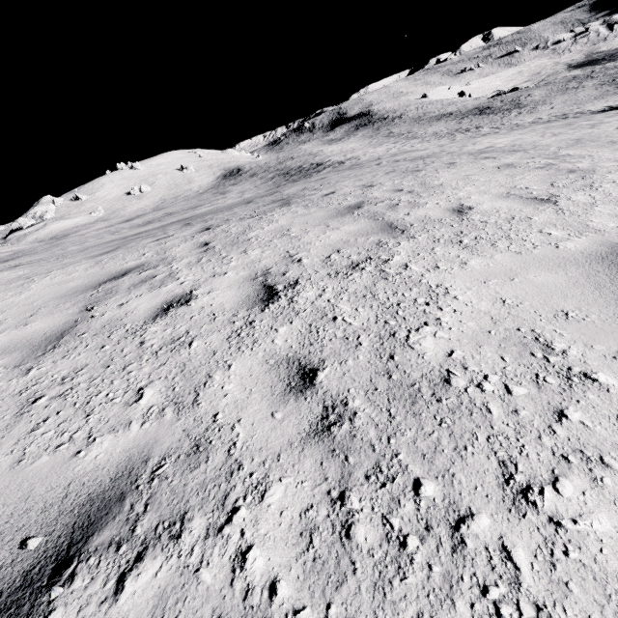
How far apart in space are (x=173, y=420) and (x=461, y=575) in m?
1.57

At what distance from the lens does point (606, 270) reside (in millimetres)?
2496

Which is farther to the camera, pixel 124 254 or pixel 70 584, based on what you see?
pixel 124 254

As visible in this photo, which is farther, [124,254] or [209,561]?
[124,254]

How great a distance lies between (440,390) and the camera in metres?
1.69

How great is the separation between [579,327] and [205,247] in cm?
487

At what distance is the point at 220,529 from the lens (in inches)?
49.8

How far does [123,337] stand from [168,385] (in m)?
1.10

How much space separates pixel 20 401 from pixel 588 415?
3.54 metres

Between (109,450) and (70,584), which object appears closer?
(70,584)

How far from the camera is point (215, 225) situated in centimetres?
690

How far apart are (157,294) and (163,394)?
1985 millimetres

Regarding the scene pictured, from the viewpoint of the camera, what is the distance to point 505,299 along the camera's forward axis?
235 centimetres

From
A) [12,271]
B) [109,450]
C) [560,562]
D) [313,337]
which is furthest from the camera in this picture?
[12,271]

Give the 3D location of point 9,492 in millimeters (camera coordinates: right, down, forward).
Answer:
(-1557, 955, 1604)

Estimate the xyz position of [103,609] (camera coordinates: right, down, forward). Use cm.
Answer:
(-73, 107, 110)

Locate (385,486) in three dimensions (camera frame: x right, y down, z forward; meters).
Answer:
(0.32, 0.75, 1.30)

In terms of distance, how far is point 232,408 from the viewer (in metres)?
1.84

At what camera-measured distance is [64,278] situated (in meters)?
5.02

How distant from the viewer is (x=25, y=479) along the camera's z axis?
166 centimetres

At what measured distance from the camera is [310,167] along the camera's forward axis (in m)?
54.0

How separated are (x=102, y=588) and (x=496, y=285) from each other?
299 centimetres

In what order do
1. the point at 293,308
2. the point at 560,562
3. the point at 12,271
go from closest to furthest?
the point at 560,562 < the point at 293,308 < the point at 12,271
